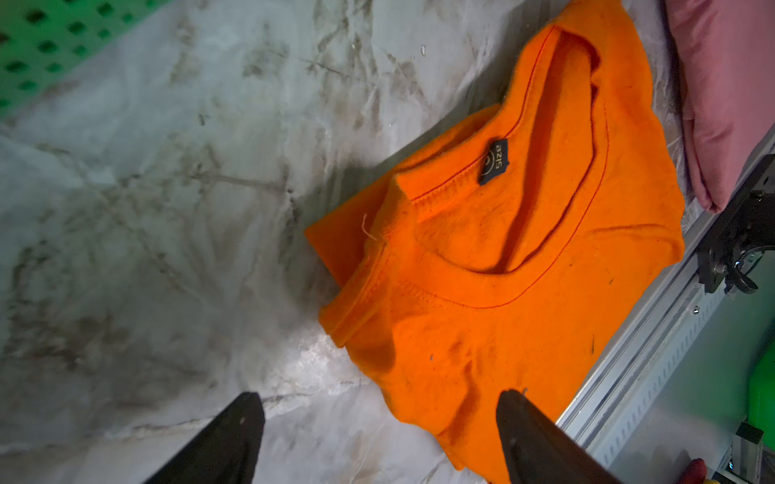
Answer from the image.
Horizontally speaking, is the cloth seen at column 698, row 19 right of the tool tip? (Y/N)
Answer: Y
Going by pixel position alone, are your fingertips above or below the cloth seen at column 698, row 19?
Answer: The fingertips appear below the cloth seen at column 698, row 19 in the image.
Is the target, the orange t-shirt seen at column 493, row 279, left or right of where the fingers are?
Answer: Right.
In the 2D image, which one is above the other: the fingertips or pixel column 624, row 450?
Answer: In the 2D image, the fingertips are above pixel column 624, row 450.
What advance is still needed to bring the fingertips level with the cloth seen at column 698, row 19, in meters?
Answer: 0.179 meters.
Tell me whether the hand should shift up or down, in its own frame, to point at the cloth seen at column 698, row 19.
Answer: It's up.
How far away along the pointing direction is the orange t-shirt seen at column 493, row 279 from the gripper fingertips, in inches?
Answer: The orange t-shirt seen at column 493, row 279 is 2.3 inches ahead.
